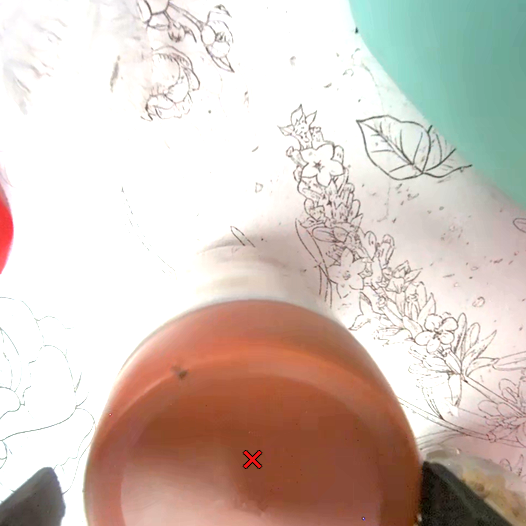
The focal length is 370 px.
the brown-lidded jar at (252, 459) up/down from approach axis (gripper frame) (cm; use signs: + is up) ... +1.6
